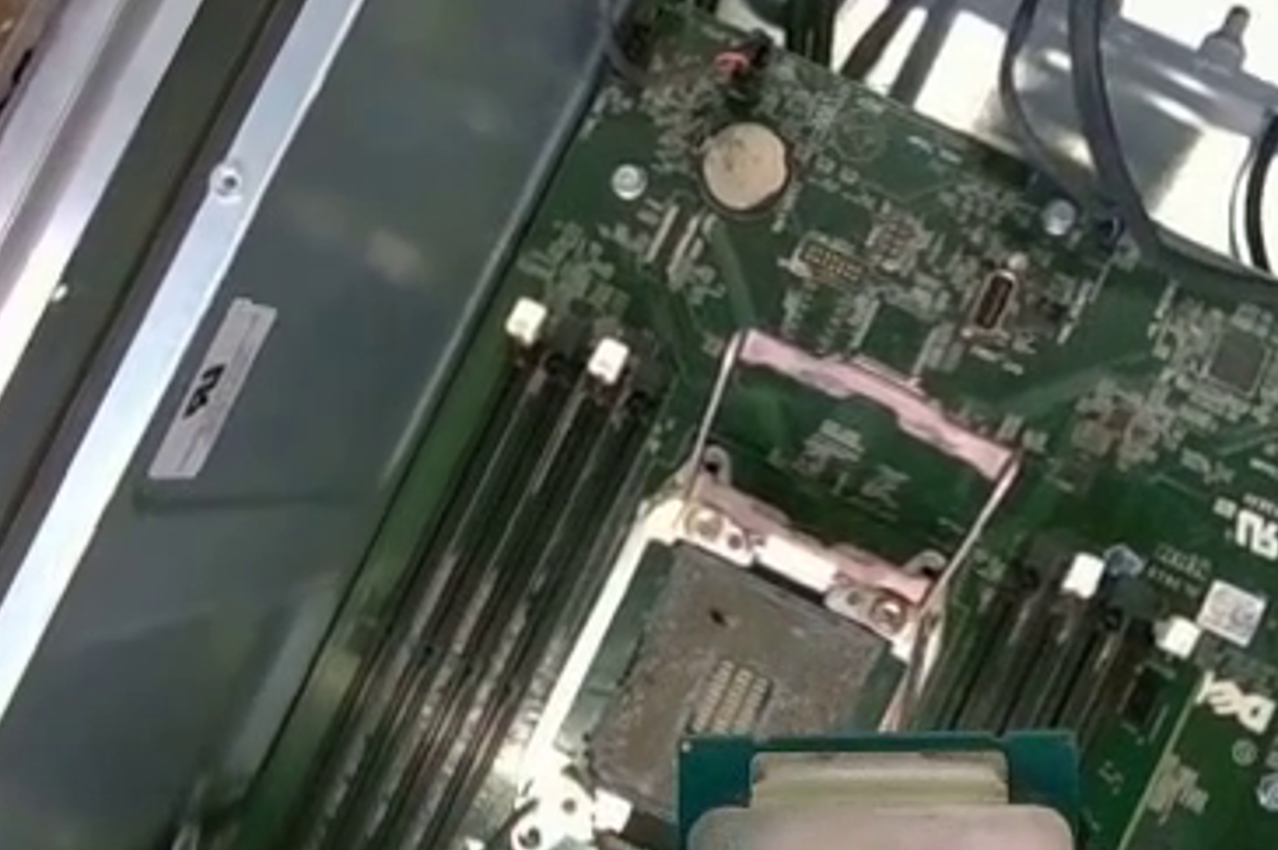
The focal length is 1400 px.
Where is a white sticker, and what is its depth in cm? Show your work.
Pixel: (246, 341)
Opposite edges: (169, 481), (254, 305)
Span in the image = sqrt((254 - 169)^2 + (481 - 305)^2) = 195 px
Actual span: about 3.1 cm
Distance = focal length * actual span / span in the image = 1400 * 3.1 / 195 = 22.3 cm
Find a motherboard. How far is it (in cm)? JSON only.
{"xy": [831, 431], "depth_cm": 32.1}
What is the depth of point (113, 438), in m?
0.175
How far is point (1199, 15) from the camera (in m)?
0.245
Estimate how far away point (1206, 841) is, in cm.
31.3
